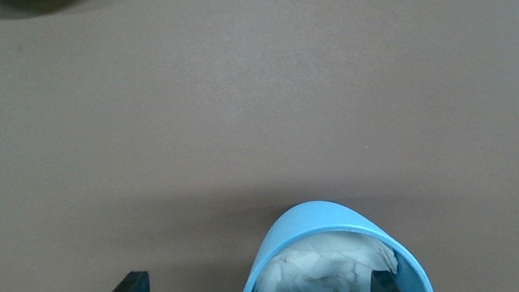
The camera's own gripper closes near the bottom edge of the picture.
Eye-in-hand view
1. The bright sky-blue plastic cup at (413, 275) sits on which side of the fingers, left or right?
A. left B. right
B. right
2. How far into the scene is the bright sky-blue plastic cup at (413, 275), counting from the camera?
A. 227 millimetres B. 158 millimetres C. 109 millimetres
B. 158 millimetres
